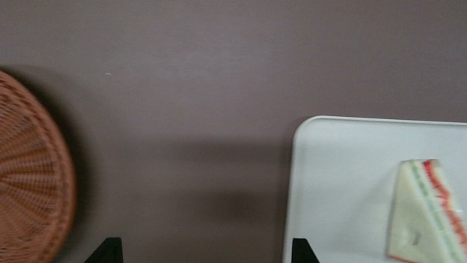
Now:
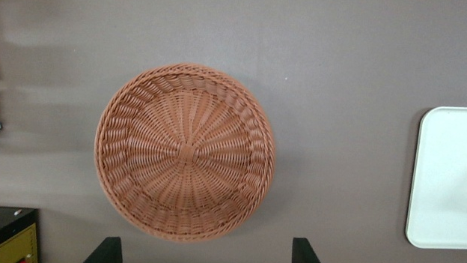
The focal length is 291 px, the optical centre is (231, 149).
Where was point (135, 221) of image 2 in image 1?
out of view
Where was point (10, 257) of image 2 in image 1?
out of view
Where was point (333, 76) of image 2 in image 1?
[170, 71]
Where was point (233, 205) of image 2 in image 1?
[34, 245]
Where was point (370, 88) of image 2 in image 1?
[222, 88]
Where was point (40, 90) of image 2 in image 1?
out of view
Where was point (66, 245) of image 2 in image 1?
out of view
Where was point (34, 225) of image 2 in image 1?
out of view
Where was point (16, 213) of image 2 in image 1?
out of view
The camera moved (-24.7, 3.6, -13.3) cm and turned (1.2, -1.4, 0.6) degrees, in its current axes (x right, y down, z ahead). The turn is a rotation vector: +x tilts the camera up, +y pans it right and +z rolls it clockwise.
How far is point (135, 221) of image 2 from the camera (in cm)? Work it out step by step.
Same point in image 1: out of view, so can't triangulate
Depth ~ 48.8 cm
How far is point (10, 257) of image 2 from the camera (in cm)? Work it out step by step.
Same point in image 1: out of view, so can't triangulate
Depth ~ 47.6 cm
